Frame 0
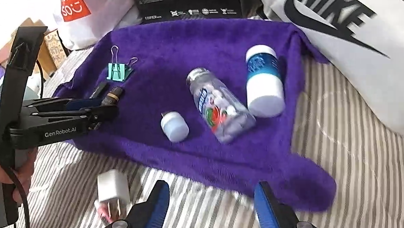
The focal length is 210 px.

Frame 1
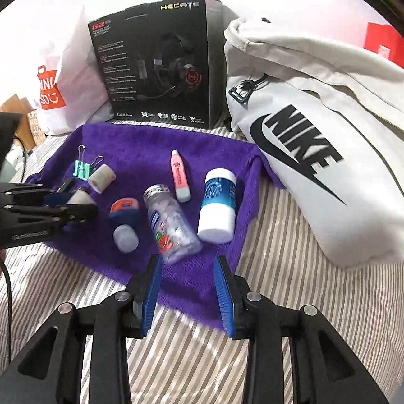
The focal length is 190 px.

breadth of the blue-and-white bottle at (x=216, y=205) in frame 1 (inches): 1.3
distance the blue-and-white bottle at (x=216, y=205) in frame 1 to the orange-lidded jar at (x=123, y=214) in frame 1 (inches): 3.9
